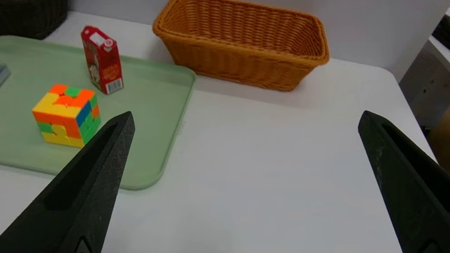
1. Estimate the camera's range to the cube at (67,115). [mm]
About 349 mm
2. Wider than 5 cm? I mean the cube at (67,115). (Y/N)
Y
